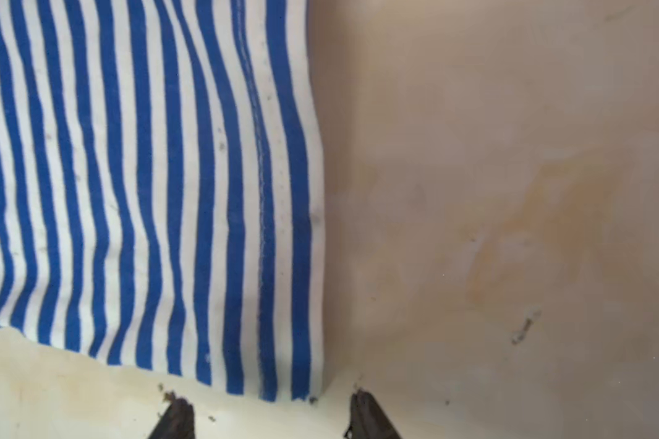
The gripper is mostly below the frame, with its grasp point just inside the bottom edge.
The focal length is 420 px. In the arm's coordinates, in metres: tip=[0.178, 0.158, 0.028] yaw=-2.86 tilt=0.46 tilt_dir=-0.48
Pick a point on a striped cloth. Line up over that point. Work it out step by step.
Striped cloth: at (4, 114)
Where the gripper would land: (289, 373)
Gap right in the image ≈ -0.089 m
Gap up in the image ≈ 0.063 m
Image right, in the arm's axes = (cos(yaw), sin(yaw)) = (cos(-2.86), sin(-2.86)) = (-0.961, -0.278)
Image up, in the arm's axes = (-sin(yaw), cos(yaw)) = (0.278, -0.961)
Move = gap right · image right + gap up · image up = -0.089 · (-0.961, -0.278) + 0.063 · (0.278, -0.961) = (0.103, -0.036) m
Goal = tip + move = (0.178, 0.158) + (0.103, -0.036) = (0.281, 0.122) m
Length of the move = √(0.103² + (-0.036)²) = 0.109 m
Lined up before moving (within 0.02 m)? 0.109 ≥ 0.02, so no
